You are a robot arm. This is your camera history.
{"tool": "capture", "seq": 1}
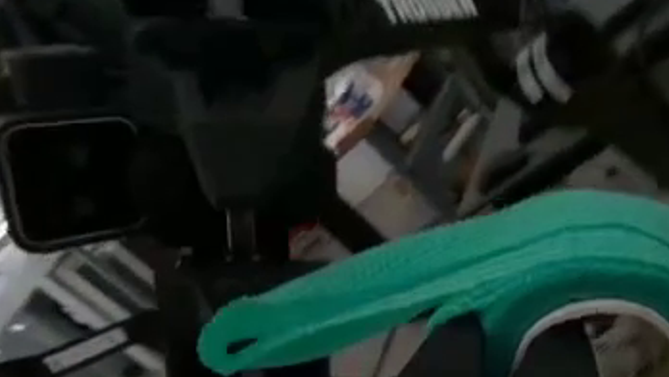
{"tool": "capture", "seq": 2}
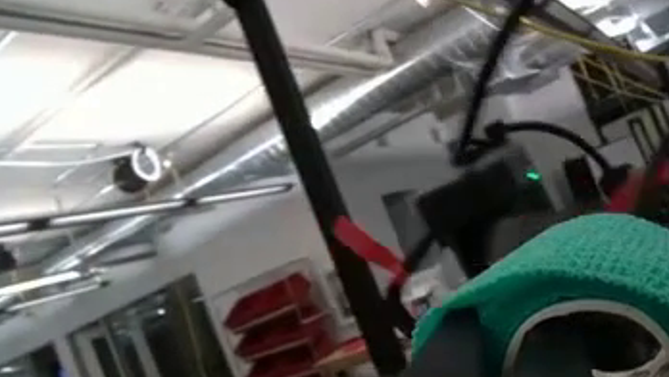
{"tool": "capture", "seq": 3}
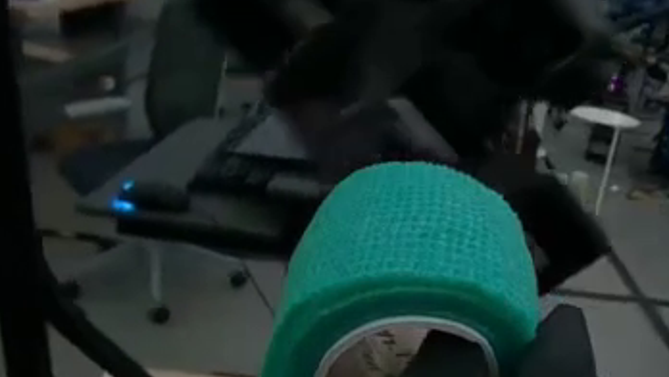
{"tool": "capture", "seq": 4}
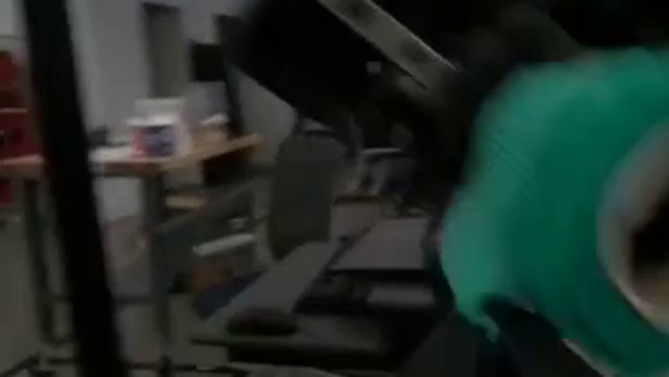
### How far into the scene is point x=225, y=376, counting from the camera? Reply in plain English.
Seen from the camera, point x=225, y=376 lies at a depth of 280.7 cm.

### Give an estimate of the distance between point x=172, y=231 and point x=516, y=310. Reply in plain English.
The real-world distance between point x=172, y=231 and point x=516, y=310 is approximately 287.1 cm.

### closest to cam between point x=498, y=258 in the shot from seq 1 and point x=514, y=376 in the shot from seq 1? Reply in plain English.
Of point x=498, y=258 in the shot from seq 1 and point x=514, y=376 in the shot from seq 1, nearest the camera position is point x=514, y=376 in the shot from seq 1.

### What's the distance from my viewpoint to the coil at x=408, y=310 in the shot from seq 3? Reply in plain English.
Along the camera's viewing axis, the coil at x=408, y=310 in the shot from seq 3 is 8.3 cm out.

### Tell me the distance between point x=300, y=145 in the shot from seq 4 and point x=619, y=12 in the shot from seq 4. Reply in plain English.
Point x=300, y=145 in the shot from seq 4 and point x=619, y=12 in the shot from seq 4 sit about 238.0 cm from each other.

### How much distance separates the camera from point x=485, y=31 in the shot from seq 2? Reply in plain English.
Looking through the camera, point x=485, y=31 in the shot from seq 2 is about 479.8 cm away.

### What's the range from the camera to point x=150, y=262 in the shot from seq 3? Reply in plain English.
From the lens, point x=150, y=262 in the shot from seq 3 is about 260.2 cm away.

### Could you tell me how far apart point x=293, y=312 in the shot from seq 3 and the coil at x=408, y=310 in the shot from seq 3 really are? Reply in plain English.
In the real scene, point x=293, y=312 in the shot from seq 3 and the coil at x=408, y=310 in the shot from seq 3 are separated by 1.6 cm, point to point.

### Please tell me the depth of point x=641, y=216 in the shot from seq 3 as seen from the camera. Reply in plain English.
The camera is separated from point x=641, y=216 in the shot from seq 3 by 377.0 cm.

